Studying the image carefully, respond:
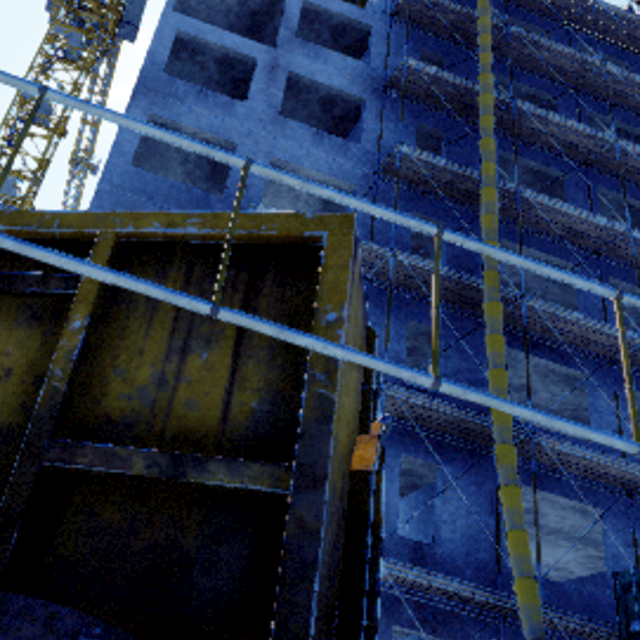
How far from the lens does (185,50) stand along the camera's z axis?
25299mm

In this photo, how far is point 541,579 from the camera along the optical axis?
66.6 ft

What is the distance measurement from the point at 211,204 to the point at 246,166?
19652 mm

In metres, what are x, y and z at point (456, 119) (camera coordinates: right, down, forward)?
(4.71, -7.20, 26.99)

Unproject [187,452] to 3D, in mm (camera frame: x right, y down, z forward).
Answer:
(-458, 434, 2577)

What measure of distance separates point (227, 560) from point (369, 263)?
19452mm

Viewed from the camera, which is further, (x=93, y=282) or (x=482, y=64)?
(x=482, y=64)

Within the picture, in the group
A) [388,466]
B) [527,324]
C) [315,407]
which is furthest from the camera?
[527,324]

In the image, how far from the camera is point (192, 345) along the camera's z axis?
9.16 feet

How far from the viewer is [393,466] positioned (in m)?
20.1

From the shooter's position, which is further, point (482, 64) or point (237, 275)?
point (482, 64)

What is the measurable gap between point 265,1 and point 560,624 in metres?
22.2

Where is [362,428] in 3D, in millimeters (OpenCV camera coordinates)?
(154, 432, 3282)

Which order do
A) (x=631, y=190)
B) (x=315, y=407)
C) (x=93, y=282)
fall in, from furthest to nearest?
(x=631, y=190), (x=93, y=282), (x=315, y=407)

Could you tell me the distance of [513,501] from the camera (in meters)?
17.5

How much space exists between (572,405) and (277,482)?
85.6 feet

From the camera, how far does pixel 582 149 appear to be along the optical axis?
28027 mm

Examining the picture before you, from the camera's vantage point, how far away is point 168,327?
9.33 feet

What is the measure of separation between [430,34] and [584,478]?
16.7 m

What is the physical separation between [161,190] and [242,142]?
339 cm

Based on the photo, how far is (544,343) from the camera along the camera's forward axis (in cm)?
2411

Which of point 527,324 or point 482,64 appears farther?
point 482,64

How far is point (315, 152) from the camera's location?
2389 cm
